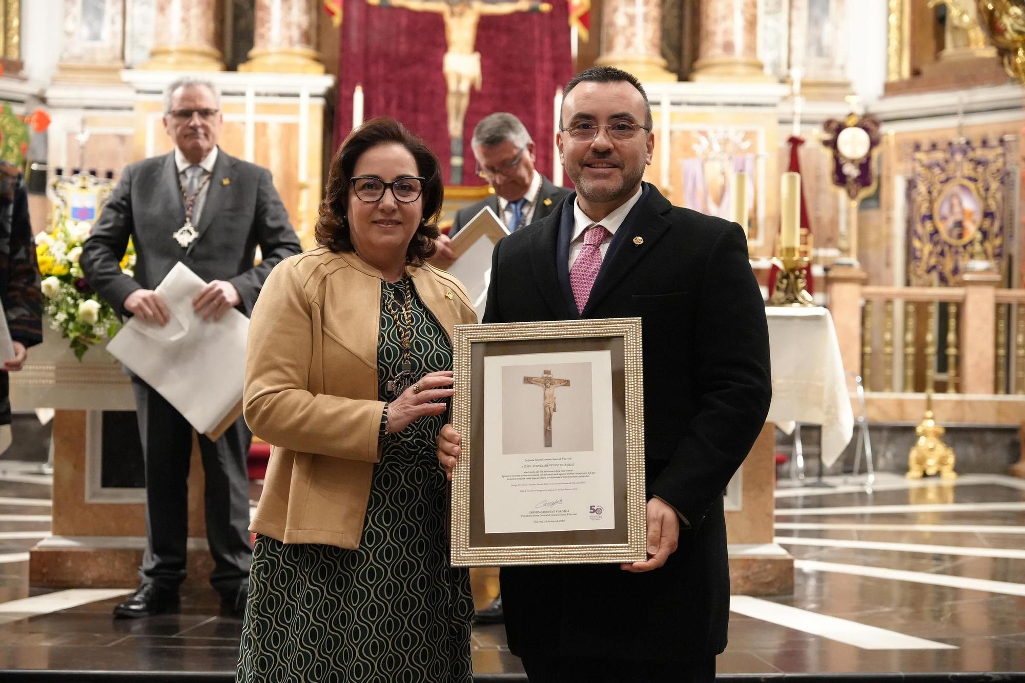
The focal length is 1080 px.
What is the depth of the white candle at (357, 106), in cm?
719.5
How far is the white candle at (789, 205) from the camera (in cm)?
496.5
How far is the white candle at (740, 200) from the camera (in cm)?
525.0
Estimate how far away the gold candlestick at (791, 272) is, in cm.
493.8
